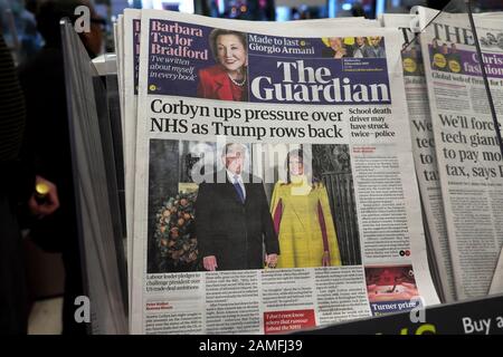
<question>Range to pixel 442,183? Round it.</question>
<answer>69 centimetres.</answer>
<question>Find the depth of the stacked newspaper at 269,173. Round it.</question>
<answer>67 centimetres.</answer>
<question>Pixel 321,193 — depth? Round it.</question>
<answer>68 centimetres.</answer>
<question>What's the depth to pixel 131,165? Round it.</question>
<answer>64 centimetres.</answer>
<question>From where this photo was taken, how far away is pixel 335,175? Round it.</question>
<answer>68 centimetres.</answer>
